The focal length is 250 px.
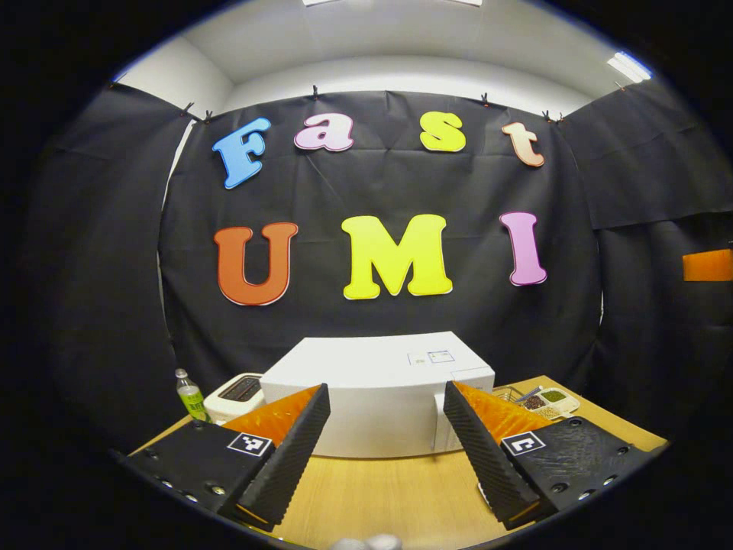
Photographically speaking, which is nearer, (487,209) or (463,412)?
(463,412)

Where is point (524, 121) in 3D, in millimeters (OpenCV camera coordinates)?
(688, -811, 725)

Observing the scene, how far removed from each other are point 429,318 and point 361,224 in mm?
385

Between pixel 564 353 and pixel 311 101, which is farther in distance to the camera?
pixel 311 101

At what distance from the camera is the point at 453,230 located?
0.726 m

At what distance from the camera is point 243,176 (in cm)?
72.7

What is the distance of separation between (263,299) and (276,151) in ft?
1.923

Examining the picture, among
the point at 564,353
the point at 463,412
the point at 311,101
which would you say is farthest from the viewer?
the point at 311,101

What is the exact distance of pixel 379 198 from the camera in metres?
0.740

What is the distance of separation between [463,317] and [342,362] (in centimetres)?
45.3

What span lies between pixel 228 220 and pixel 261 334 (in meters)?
0.434

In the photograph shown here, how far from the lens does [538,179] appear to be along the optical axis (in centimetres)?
70.2

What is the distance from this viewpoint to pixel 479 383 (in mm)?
305

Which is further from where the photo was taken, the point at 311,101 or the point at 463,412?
the point at 311,101

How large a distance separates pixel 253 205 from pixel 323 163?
0.917 feet

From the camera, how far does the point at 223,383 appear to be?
67.6 cm

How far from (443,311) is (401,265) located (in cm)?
20.6

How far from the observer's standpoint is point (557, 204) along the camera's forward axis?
2.299 ft

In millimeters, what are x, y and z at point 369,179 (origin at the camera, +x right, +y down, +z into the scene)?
(2, -352, 742)

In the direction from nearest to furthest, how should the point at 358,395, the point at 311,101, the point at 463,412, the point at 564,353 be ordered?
the point at 463,412 < the point at 358,395 < the point at 564,353 < the point at 311,101

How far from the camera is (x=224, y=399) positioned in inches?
14.21

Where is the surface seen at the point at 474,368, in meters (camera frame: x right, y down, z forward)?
(0.167, 0.169, 0.331)

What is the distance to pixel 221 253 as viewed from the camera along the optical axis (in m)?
0.698
